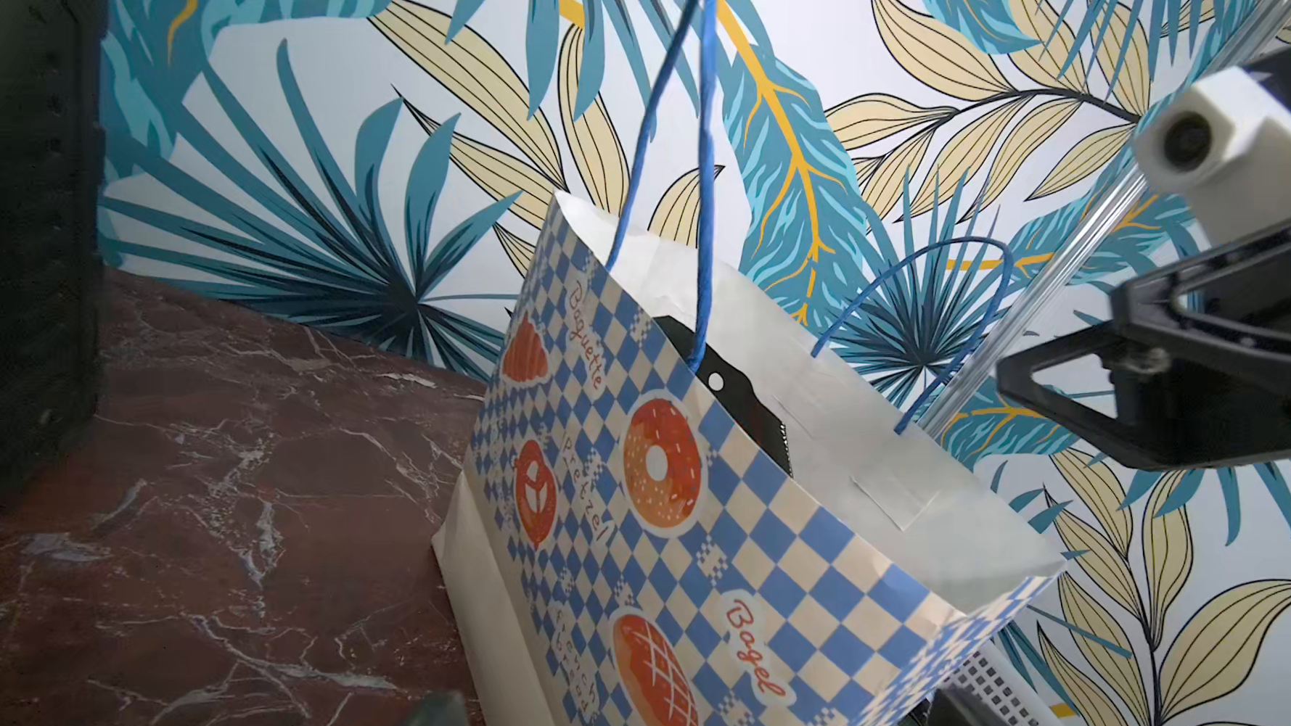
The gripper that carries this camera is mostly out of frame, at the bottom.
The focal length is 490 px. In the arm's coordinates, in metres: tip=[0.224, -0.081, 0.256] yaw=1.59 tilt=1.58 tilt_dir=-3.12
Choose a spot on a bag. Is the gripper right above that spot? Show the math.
Bag: pixel (713, 614)
Where the gripper would land: below the image
Gap right in the image ≈ 0.024 m
Gap up in the image ≈ 0.059 m
Image right, in the arm's axes = (cos(yaw), sin(yaw)) = (cos(1.59), sin(1.59)) = (-0.019, 1.000)
Image up, in the arm's axes = (-sin(yaw), cos(yaw)) = (-1.000, -0.019)
Move = gap right * image right + gap up * image up = 0.024 * (-0.019, 1.000) + 0.059 * (-1.000, -0.019) = (-0.059, 0.023) m
Goal = tip + move = (0.224, -0.081) + (-0.059, 0.023) = (0.165, -0.058) m
Distance to move = sqrt((-0.059)^2 + 0.023^2) = 0.063 m
Lined up (within 0.02 m)? 0.063 >= 0.02, so no
